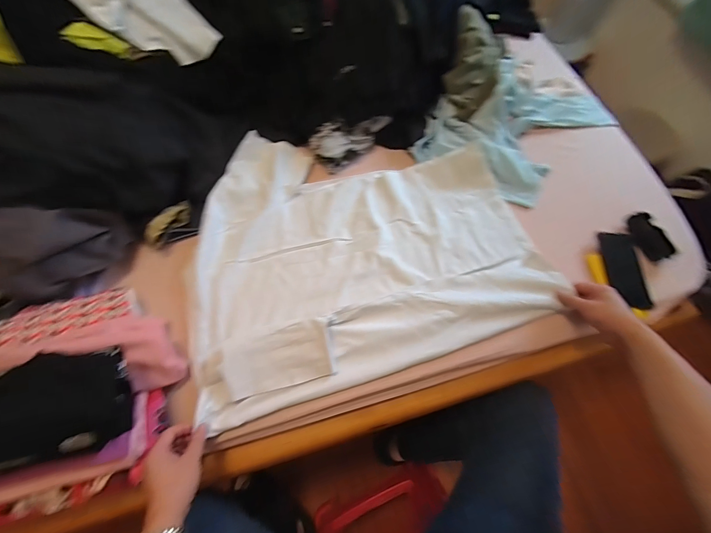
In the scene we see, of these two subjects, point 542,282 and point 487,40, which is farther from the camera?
point 487,40

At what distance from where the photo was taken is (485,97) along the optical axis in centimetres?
72.0

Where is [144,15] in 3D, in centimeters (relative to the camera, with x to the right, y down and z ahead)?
(-38.6, -45.9, 57.0)

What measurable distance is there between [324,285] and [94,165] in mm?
465

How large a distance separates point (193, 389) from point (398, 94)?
73.1cm

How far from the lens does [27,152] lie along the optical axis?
49.4cm

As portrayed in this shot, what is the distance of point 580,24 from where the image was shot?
130.2cm

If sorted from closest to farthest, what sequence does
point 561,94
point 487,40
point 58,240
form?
point 58,240 < point 487,40 < point 561,94

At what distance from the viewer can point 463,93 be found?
0.75m

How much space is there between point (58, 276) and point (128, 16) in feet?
1.58

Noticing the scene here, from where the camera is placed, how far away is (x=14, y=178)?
0.49 meters

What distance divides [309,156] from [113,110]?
1.204 ft

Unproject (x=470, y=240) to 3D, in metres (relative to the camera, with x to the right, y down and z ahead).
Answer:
(0.247, -0.056, 0.668)

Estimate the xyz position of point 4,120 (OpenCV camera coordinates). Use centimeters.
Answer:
(-53.0, -22.0, 47.0)

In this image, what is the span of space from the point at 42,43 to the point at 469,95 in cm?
81.0

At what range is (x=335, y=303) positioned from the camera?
61.2 centimetres

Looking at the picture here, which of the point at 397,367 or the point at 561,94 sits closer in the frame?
the point at 397,367

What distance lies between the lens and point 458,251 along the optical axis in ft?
2.16

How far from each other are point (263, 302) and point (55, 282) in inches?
14.13

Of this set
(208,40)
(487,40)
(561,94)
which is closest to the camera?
(208,40)

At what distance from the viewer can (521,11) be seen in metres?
0.90

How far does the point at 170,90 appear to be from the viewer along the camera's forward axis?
0.61m

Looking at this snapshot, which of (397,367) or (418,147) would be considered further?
(418,147)
